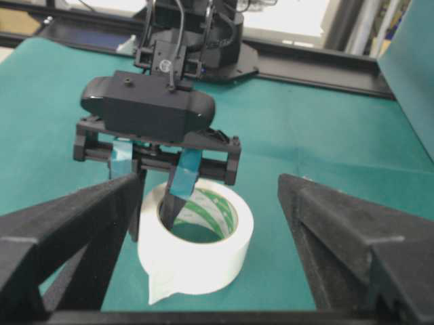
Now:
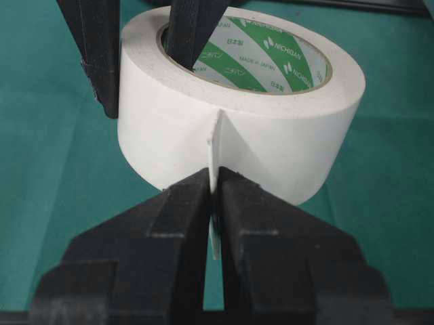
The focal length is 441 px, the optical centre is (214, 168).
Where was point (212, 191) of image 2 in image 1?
moved
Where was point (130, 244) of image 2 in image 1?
on the gripper
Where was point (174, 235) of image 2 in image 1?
on the gripper
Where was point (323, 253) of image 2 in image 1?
on the gripper
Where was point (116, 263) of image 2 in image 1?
on the gripper
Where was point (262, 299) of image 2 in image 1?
on the gripper
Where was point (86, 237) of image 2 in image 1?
on the gripper
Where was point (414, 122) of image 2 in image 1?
[377, 170]
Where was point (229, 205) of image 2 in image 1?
on the gripper
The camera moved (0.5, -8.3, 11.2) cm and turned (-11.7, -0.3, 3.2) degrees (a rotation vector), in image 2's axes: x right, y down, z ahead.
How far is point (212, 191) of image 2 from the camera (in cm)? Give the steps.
Match in image 1: it moved, so can't triangulate
Estimated depth ≈ 13.4 cm
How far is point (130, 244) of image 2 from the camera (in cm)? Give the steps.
Match in image 1: it moves with the camera, so can't triangulate
Estimated depth ≈ 8.5 cm
